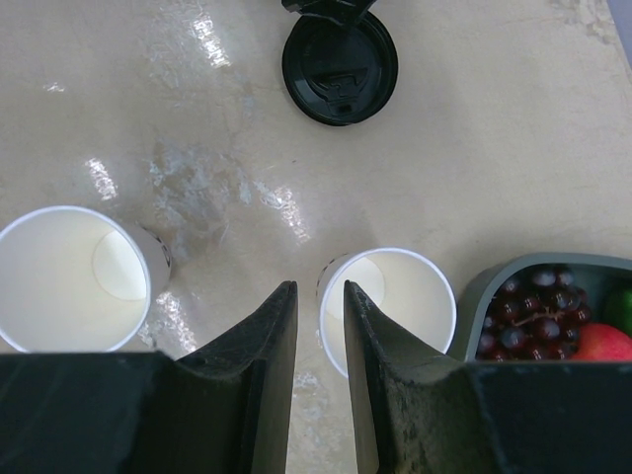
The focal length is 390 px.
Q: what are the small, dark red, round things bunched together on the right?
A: a bunch of grapes
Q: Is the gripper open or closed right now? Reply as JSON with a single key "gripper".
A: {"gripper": "open"}
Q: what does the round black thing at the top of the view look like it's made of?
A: It looks like it's made of plastic.
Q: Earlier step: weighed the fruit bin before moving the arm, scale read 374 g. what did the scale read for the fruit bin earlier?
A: The scale read 374 g.
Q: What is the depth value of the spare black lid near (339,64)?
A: 32.1 cm
